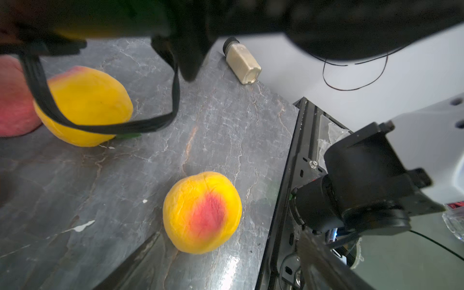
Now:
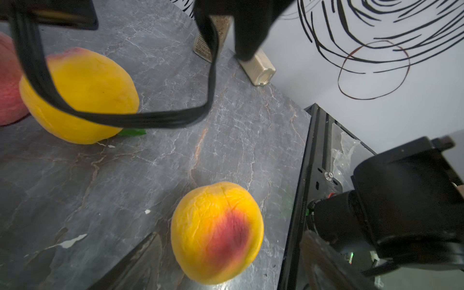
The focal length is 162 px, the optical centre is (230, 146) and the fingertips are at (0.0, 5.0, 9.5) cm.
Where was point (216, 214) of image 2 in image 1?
[196, 196]
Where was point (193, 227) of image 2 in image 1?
[178, 207]
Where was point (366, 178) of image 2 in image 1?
[331, 162]
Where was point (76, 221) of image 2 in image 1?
[86, 210]
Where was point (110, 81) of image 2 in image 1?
[106, 93]
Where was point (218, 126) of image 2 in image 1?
[207, 125]
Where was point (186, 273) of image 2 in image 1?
[175, 245]
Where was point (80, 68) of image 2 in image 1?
[80, 85]
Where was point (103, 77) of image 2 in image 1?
[100, 90]
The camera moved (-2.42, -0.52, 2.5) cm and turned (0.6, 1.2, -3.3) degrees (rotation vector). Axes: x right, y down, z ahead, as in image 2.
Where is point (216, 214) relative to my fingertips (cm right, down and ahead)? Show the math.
Same point in image 1: (196, 196)
Lens distortion: small
Without the rotation = (196, 196) rotated by (-0.6, -1.2, 3.3) degrees = (189, 196)
Disparity in x = 189 - 216 = -27 px
Pixels from centre = 189 - 230 = -41 px
Depth = (focal length * move right - pixels from centre * move ahead) / disparity = (162 * (-2.42) - (-41) * 2.5) / (-27) = (-392.04 - (-102.5)) / (-27) = -289.54 / (-27) = 10.7 cm
Right of the camera ~ -0.9 cm
Down from the camera ~ 4.2 cm
From the fingertips = (right, down, depth) - fingertips = (-0.9, 4.2, 10.7) - (0.0, 5.0, 9.5) = (-0.9, -0.8, 1.2) cm
Between the fingers? maybe
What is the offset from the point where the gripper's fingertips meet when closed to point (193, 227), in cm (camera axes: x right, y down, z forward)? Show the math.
Same point in image 1: (178, 207)
Lens distortion: small
Without the rotation = (178, 207) rotated by (-0.6, -1.2, 3.3) degrees = (170, 206)
Disparity in x = 170 - 193 = -23 px
Pixels from centre = 170 - 230 = -60 px
Depth = (focal length * move right - pixels from centre * move ahead) / disparity = (162 * (-2.42) - (-60) * 2.5) / (-23) = (-392.04 - (-150)) / (-23) = -242.04 / (-23) = 10.5 cm
Right of the camera ~ -2.4 cm
Down from the camera ~ 4.9 cm
From the fingertips = (right, down, depth) - fingertips = (-2.4, 4.9, 10.5) - (0.0, 5.0, 9.5) = (-2.4, -0.1, 1.0) cm
Between the fingers? maybe
